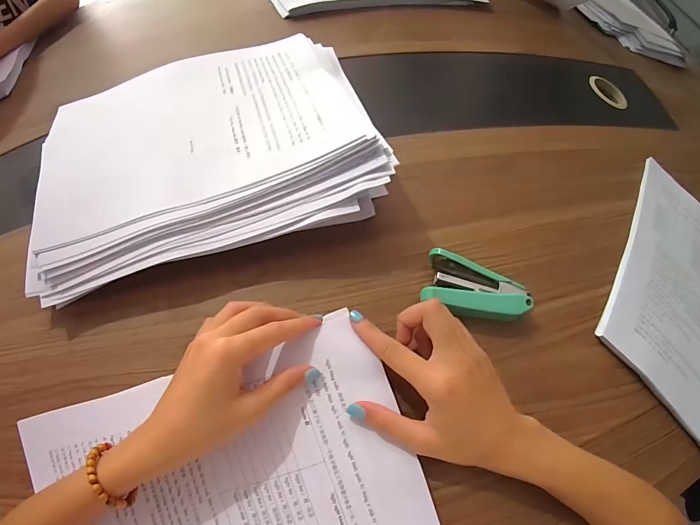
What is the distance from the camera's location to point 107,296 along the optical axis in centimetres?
29.8

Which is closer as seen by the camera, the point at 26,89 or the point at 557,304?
the point at 557,304

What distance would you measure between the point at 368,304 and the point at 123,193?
22.3cm

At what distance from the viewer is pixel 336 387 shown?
0.27 metres

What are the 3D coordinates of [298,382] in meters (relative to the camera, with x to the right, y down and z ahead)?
(-0.033, 0.078, 0.253)

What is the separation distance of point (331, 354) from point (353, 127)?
0.18m

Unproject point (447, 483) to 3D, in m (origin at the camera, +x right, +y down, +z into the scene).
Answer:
(0.077, 0.156, 0.254)

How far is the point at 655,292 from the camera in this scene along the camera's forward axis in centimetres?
32.4

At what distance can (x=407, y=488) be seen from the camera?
0.24 m

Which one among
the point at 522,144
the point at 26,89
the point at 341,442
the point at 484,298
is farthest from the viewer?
the point at 26,89

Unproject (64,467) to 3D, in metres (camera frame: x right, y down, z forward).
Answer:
(-0.213, 0.154, 0.218)

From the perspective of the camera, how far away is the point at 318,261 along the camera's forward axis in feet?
1.08

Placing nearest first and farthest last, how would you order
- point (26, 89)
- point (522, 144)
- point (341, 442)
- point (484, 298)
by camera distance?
point (341, 442) → point (484, 298) → point (522, 144) → point (26, 89)

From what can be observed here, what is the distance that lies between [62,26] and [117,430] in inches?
27.37

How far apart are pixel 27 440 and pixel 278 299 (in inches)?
9.65

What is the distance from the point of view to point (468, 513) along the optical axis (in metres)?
0.24

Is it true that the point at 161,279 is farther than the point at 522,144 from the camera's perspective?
No

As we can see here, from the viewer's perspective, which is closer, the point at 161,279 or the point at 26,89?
the point at 161,279

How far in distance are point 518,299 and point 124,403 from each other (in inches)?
12.35

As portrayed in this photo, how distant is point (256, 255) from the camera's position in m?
0.33

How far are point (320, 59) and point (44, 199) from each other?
307 mm

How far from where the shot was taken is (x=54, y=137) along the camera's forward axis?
327 millimetres

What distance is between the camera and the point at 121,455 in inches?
7.84
